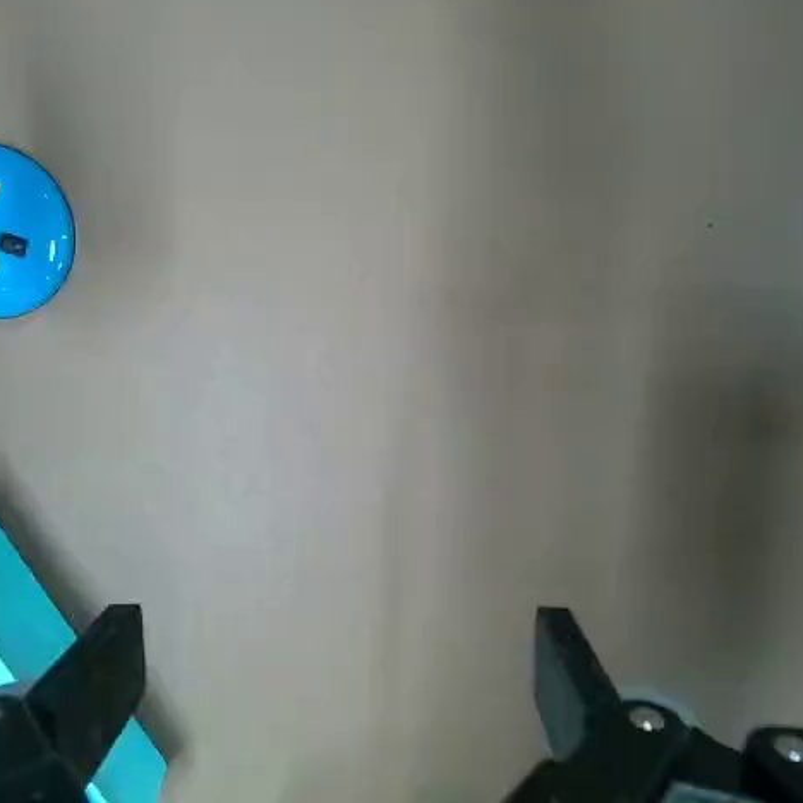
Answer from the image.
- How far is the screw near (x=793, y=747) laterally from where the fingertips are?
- Right 65 mm
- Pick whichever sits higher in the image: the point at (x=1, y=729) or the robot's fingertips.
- The robot's fingertips
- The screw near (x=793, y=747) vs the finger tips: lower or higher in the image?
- Lower
